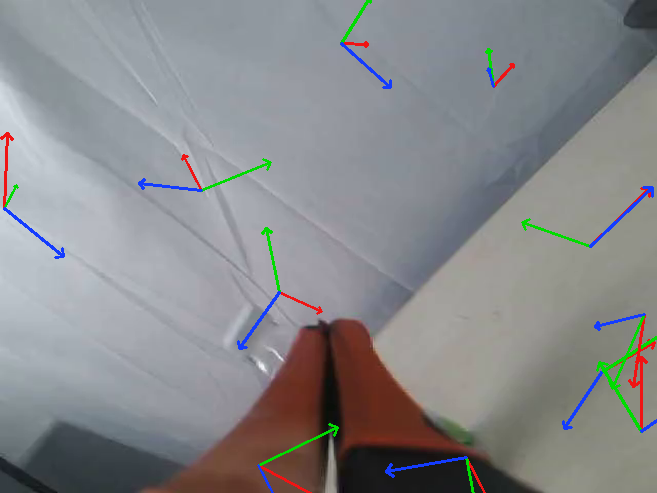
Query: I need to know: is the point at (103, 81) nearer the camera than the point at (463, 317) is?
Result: No
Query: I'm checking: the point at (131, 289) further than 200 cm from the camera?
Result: No
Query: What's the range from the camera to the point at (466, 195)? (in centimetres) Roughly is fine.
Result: 74 cm
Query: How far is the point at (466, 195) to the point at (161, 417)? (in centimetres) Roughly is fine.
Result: 70 cm
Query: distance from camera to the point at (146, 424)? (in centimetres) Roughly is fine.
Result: 99 cm
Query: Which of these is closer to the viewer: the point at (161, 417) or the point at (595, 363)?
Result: The point at (595, 363)
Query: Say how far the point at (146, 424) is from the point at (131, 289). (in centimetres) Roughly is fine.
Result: 31 cm
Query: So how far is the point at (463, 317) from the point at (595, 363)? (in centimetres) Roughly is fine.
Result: 20 cm
